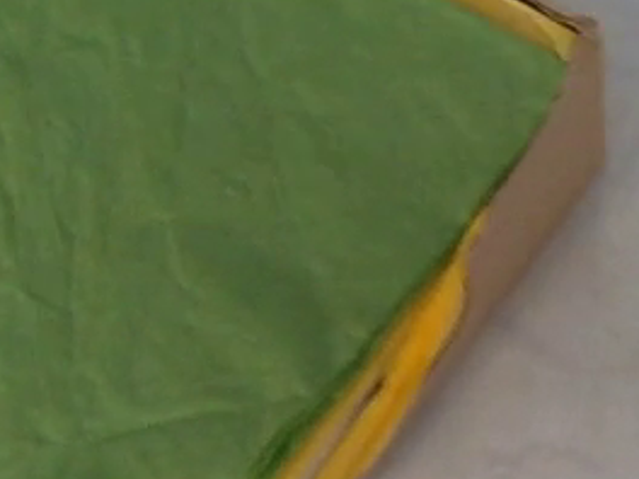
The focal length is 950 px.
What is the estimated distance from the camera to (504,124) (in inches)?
7.97

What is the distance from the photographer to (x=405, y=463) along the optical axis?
0.23m

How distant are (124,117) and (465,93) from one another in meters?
0.08

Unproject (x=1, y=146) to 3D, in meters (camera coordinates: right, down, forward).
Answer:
(-0.073, -0.021, 0.236)

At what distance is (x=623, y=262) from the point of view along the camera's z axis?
0.791 feet

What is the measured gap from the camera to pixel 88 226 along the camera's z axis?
22.0 centimetres

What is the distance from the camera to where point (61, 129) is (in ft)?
0.76

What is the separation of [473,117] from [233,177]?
2.11 inches

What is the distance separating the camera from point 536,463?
224 mm

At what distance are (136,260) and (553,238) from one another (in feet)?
0.35

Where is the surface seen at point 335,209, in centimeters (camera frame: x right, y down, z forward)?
(0.4, -0.6, 20.6)

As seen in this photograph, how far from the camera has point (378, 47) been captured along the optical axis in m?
0.22

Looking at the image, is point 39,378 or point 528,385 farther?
point 528,385

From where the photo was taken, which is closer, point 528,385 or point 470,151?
point 470,151

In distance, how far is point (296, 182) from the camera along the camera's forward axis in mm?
210

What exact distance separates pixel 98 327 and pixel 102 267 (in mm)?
14

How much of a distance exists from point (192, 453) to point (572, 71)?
4.47 inches

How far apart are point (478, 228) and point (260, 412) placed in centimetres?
5.9

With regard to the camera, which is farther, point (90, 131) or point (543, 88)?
point (90, 131)

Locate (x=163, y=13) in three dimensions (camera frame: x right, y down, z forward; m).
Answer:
(-0.036, -0.052, 0.238)

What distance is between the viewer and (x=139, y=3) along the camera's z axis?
242mm
